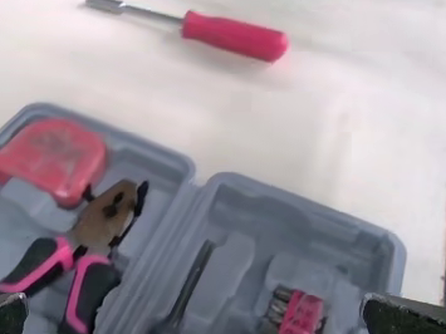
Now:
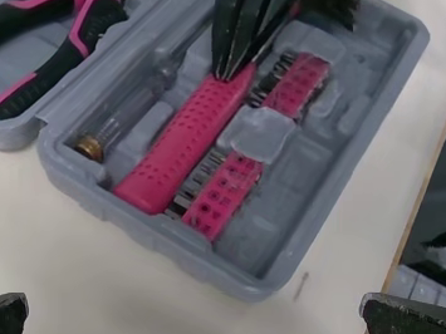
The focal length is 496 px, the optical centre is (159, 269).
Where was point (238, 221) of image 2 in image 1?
out of view
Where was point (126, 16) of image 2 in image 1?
[118, 280]
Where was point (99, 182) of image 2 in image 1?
out of view
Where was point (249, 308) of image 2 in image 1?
out of view
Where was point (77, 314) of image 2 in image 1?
out of view
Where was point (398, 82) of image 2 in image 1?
hidden
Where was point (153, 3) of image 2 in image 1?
[144, 261]
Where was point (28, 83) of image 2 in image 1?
out of view
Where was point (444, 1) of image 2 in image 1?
[402, 194]
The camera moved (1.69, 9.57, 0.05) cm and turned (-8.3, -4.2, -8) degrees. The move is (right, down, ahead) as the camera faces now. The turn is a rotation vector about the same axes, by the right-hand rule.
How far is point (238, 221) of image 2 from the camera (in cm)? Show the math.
Match in image 1: out of view, so can't triangulate
Estimated depth ≈ 21.0 cm
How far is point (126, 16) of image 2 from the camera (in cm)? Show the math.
Match in image 1: (118, 280)
Lens distortion: small
Corrected for the turn = (118, 280) rotated by (8.3, 4.2, 8) degrees = (158, 205)
Shift in y = 205 - 16 = 189 px
Pixels from centre = 205 - 269 = -64 px
Depth = (focal length * move down - pixels from centre * move ahead) / shift = (496 * 9.57 - (-64) * 0.05) / 189 = (4746.72 - (-3.2)) / 189 = 4749.92 / 189 = 25.1 cm
